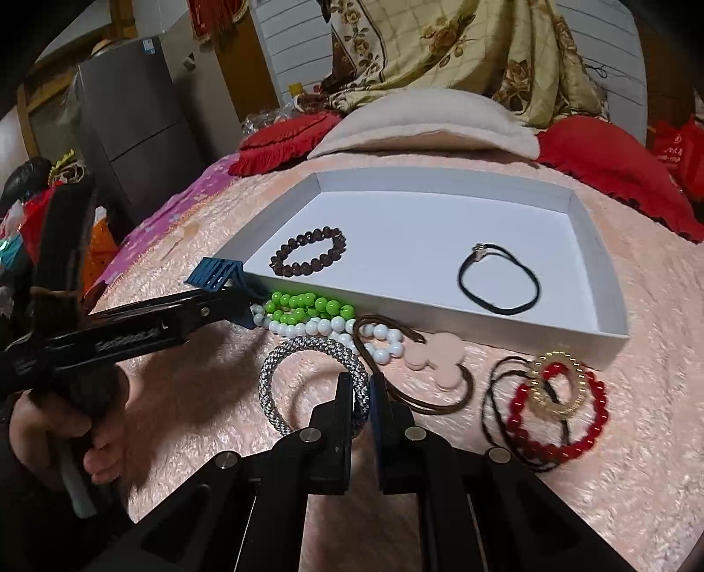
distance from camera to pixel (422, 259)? approximately 213 mm
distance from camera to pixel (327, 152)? approximately 461 mm
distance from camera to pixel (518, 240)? approximately 207 mm
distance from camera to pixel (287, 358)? approximately 176 mm
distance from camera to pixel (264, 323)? approximately 199 mm
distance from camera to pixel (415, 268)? approximately 208 mm
